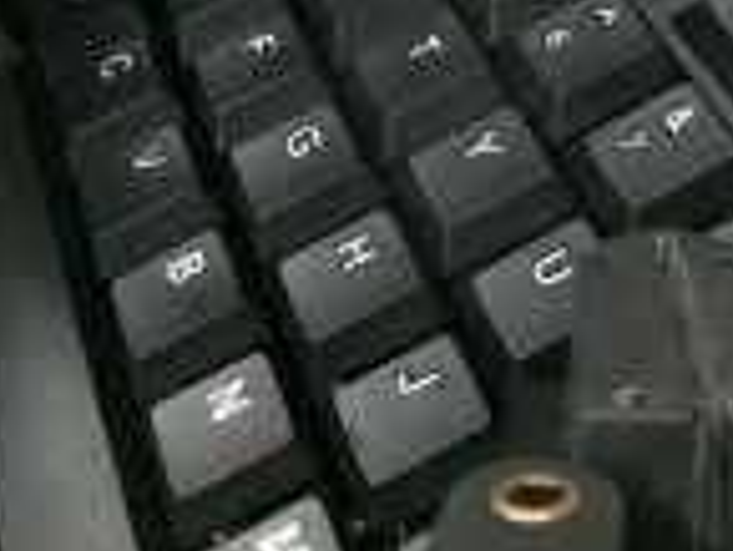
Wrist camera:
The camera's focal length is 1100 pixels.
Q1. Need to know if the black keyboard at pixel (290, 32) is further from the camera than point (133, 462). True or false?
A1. true

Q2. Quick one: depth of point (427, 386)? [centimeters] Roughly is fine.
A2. The camera is 12 centimeters from point (427, 386).

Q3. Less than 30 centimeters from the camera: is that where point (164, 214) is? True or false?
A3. true

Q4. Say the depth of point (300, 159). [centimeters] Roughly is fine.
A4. Point (300, 159) sits about 14 centimeters away.

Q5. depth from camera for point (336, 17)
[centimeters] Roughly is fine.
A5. Somewhere near 15 centimeters.

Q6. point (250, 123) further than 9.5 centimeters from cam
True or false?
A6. true

